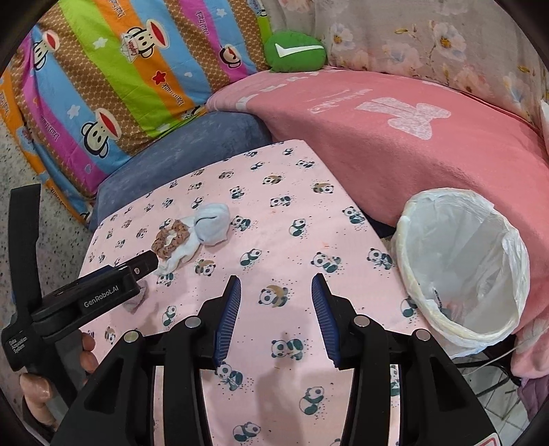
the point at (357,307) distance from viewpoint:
21cm
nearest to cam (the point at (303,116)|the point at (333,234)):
the point at (333,234)
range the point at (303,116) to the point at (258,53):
81cm
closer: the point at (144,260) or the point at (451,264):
the point at (144,260)
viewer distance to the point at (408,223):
25cm
